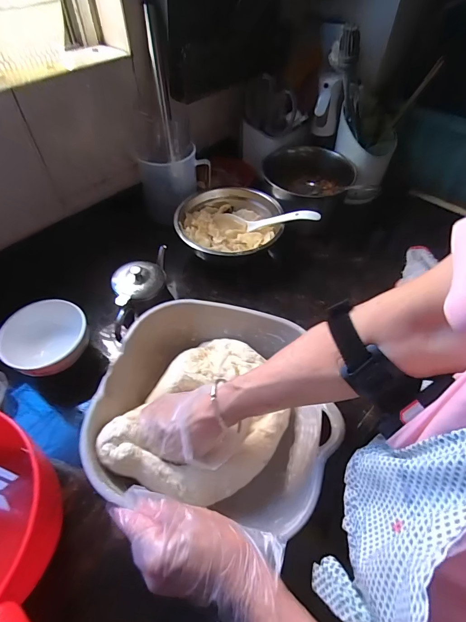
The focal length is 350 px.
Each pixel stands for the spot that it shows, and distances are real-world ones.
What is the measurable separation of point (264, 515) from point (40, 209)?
1.885 ft

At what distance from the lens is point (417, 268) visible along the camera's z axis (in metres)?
0.590

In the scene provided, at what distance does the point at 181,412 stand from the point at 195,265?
0.332 metres

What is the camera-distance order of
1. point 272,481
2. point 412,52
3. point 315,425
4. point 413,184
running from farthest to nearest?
point 413,184 → point 412,52 → point 272,481 → point 315,425

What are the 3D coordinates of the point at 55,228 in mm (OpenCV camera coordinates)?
(-313, -145, 615)

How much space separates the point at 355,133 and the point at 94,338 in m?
0.606

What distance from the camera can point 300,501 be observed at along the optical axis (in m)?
0.330

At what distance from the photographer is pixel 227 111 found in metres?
0.723

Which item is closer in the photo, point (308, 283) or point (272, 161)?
point (308, 283)

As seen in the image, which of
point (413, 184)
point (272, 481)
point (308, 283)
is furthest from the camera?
point (413, 184)

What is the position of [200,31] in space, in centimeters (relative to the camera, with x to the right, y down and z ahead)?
(-5.4, -46.1, 57.8)

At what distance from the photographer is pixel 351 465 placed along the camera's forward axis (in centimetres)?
29.5

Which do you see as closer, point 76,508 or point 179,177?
point 76,508

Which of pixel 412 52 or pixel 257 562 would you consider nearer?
pixel 257 562

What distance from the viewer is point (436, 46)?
655mm

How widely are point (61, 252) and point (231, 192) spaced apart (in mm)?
333

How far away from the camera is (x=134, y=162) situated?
0.658 m

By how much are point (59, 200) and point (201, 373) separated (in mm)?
417

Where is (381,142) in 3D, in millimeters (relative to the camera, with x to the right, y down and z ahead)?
(297, -338, 701)

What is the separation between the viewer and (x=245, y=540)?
277 mm

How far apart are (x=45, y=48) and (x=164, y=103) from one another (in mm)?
180

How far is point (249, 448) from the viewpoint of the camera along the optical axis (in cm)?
38.2

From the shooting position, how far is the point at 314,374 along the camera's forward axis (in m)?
0.286
